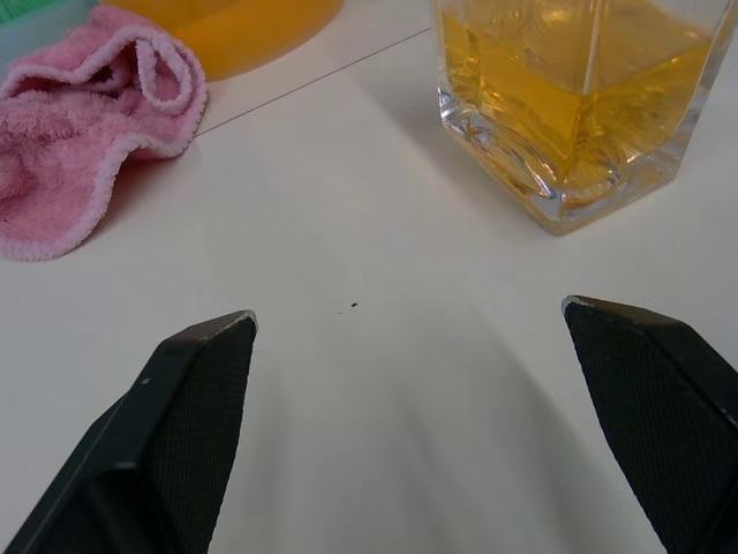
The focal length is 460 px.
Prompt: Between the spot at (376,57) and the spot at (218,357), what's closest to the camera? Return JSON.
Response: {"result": "spot at (218,357)"}

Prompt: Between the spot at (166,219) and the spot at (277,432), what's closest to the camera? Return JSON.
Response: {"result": "spot at (277,432)"}

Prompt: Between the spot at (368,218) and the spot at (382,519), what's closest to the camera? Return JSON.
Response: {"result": "spot at (382,519)"}

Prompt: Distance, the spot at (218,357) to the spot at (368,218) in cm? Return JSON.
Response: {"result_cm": 11.8}

